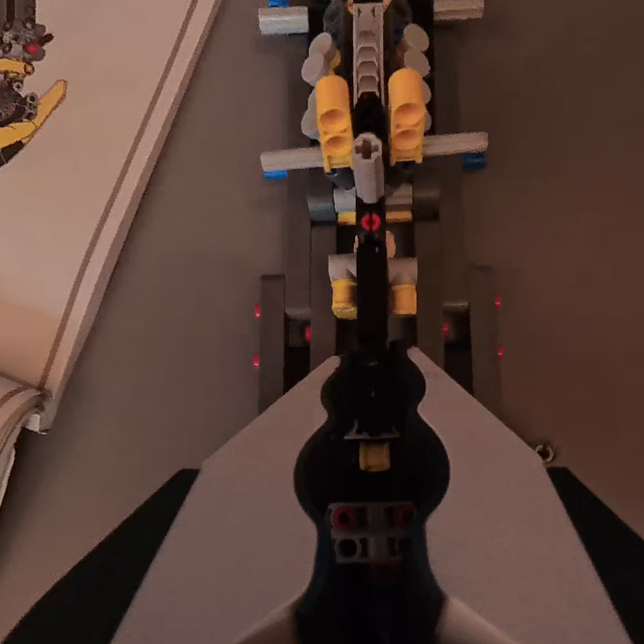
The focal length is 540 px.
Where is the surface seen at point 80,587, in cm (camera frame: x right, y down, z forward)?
(-3.3, 3.7, 7.2)

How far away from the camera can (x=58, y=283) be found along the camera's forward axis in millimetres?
198

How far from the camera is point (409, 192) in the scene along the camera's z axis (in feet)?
0.55

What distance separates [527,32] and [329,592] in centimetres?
20.5

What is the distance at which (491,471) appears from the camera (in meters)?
0.09

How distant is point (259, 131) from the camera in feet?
0.69

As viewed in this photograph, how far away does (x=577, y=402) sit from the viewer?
0.514 ft

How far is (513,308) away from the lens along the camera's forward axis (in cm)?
17.1

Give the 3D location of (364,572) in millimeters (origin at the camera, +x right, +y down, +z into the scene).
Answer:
(12, 71, 140)

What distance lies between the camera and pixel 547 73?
0.647ft

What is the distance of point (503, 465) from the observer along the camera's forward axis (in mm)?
90

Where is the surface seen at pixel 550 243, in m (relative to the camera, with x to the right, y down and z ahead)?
(0.076, -0.023, 0.176)

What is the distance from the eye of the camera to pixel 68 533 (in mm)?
171
